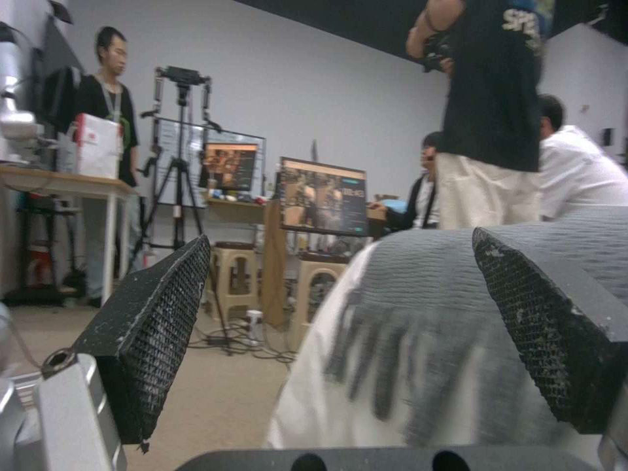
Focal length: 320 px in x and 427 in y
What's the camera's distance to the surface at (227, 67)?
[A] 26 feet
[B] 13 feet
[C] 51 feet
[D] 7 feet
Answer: [B]
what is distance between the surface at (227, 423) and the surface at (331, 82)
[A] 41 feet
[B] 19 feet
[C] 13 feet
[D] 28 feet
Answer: [C]
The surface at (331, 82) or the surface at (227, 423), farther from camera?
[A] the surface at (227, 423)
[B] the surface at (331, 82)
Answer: [B]
